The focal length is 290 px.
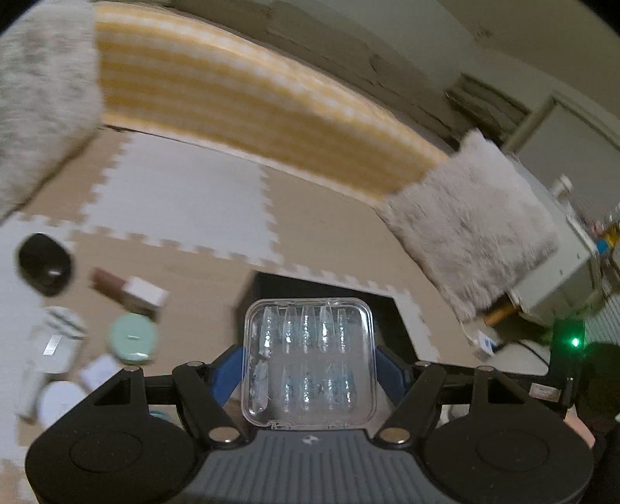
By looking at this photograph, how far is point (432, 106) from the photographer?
165.3cm

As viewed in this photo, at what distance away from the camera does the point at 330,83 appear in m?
0.48

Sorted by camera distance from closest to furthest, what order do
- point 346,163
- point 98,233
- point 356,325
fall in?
point 356,325
point 98,233
point 346,163

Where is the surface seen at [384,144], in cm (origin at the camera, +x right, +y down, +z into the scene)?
(16.6, -30.2, 56.9)

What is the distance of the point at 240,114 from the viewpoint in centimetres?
47.5

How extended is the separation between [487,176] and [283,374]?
2.160 feet

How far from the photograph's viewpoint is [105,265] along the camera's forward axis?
266 millimetres

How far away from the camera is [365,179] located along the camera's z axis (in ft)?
2.18

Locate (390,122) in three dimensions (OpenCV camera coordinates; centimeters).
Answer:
(17.6, -34.9, 54.6)

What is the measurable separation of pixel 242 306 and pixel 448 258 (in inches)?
19.21

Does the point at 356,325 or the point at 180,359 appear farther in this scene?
the point at 180,359

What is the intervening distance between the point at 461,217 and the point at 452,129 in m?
1.64

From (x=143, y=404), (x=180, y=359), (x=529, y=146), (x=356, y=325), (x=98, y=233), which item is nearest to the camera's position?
(x=143, y=404)

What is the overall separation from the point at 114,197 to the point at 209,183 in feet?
0.57

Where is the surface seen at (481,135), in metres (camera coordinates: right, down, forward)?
(0.460, -0.394, 0.601)

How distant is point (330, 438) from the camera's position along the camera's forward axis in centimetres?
6.0

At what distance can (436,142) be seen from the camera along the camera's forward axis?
171.8 centimetres

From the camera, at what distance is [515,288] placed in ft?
2.02

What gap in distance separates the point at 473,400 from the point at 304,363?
8.5 cm

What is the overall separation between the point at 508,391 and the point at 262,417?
4.25 inches

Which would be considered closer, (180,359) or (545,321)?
(180,359)

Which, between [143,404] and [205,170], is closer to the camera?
[143,404]

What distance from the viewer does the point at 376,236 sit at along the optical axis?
638 millimetres
